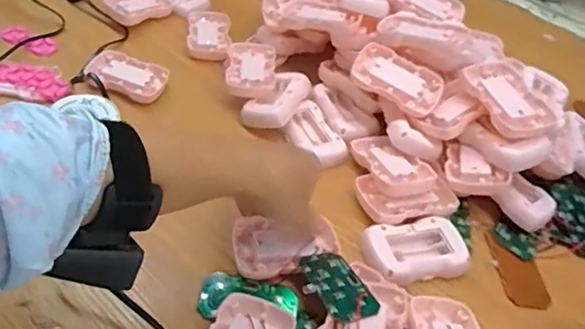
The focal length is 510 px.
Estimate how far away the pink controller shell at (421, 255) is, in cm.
44.4
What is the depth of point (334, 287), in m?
0.390
